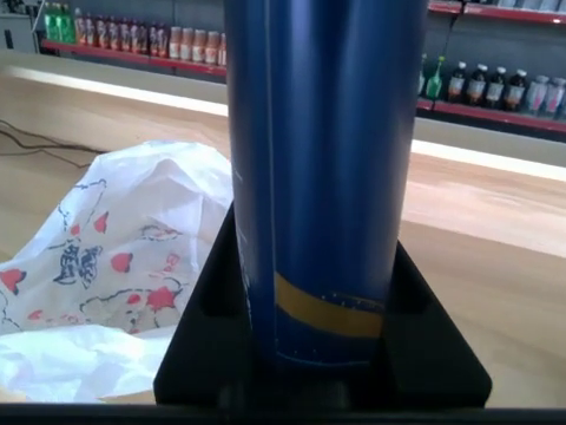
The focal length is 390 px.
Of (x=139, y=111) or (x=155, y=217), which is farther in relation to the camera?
(x=139, y=111)

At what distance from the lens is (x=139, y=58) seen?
7.638 feet

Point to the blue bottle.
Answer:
[327, 165]

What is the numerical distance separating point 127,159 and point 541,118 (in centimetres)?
204.6

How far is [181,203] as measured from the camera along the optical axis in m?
0.492

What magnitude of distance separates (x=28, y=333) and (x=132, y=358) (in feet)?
0.311

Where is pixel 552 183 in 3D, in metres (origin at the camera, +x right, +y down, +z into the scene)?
(0.413, -0.044, 0.597)

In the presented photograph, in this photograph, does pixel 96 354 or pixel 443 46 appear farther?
pixel 443 46

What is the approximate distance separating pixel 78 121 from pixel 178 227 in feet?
1.567

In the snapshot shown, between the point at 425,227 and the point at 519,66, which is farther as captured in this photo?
the point at 519,66

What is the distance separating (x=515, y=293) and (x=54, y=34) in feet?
9.044

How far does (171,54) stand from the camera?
2299 mm

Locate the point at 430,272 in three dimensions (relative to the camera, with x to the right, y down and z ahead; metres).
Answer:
(0.218, 0.088, 0.573)

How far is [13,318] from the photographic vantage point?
31.8 centimetres

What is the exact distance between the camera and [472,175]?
0.635m

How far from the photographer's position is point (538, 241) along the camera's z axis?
2.148ft

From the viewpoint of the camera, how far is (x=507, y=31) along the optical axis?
1.936 m

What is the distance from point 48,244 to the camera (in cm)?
38.2
